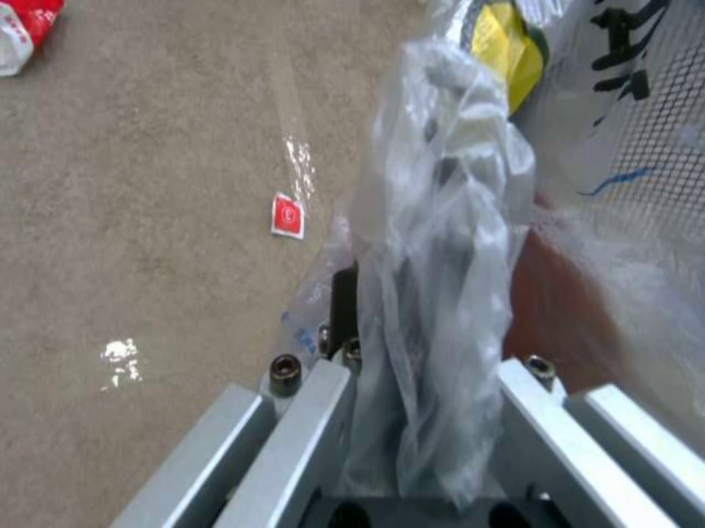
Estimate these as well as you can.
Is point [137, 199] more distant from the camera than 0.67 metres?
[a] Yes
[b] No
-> b
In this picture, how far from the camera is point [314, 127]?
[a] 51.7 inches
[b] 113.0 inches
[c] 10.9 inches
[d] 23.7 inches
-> d
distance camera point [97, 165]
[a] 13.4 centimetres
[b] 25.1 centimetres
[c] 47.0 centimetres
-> c
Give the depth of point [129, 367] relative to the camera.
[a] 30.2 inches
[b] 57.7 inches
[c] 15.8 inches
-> c
